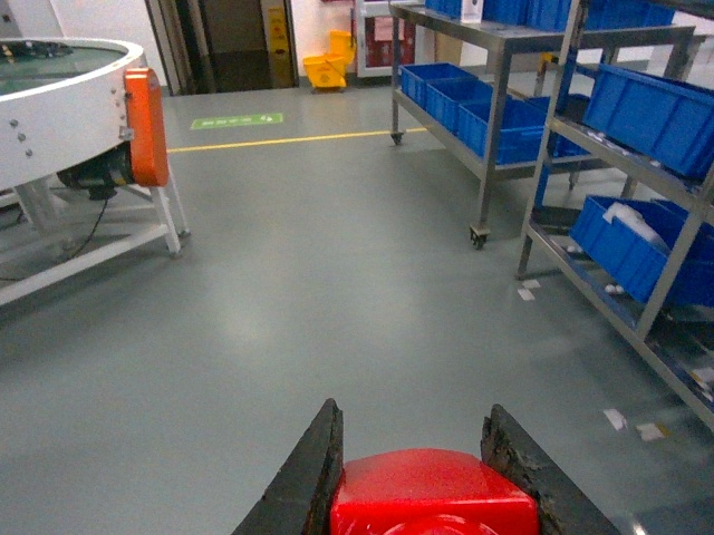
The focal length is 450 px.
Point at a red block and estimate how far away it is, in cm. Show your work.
Pixel: (409, 490)
Edges: (337, 492), (522, 492)
Size in pixels = 522 - 337 = 185 px
True size ~ 3.0 cm
Depth = focal length * true size / size in pixels = 450 * 3.0 / 185 = 7.3 cm
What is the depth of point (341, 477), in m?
0.081
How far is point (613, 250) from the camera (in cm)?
144.4
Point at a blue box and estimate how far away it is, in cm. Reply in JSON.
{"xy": [442, 105], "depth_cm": 231.6}
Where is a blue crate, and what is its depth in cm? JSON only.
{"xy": [655, 116], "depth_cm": 115.9}
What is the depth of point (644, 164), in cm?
115.2
